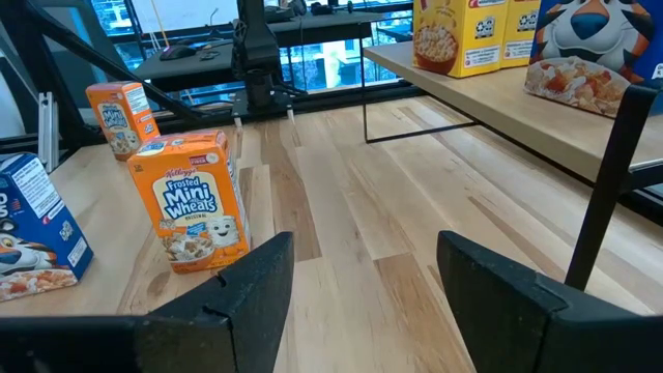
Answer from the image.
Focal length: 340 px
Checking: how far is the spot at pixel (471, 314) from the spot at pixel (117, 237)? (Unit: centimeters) 41.4cm
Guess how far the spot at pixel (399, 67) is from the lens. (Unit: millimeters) 356mm
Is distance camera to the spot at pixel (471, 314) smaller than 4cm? no
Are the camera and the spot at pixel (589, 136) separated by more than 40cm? no
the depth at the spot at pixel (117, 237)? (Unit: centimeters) 38.1cm
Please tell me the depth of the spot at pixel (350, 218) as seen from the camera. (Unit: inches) 14.8in
